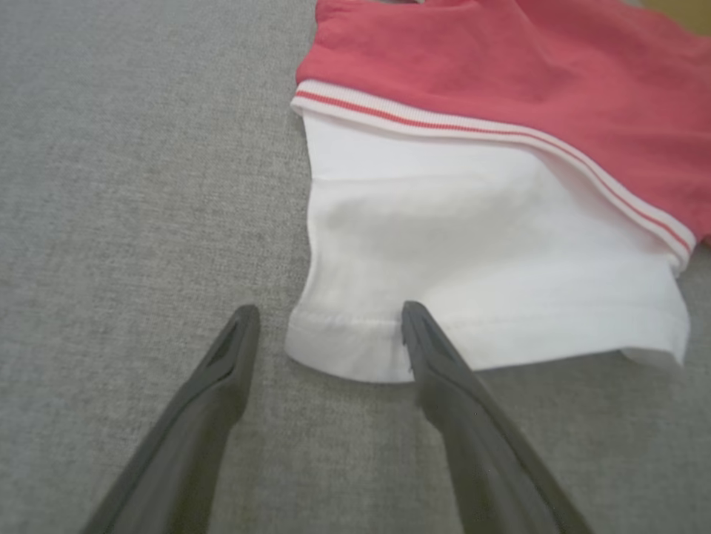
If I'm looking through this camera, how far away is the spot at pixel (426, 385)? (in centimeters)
8.2 cm
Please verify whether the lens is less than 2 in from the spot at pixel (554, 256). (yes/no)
no
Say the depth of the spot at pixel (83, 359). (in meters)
0.087 m
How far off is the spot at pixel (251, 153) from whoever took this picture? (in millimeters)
131 mm
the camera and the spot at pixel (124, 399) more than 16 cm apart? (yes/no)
no
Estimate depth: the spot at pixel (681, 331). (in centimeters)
11.1 cm
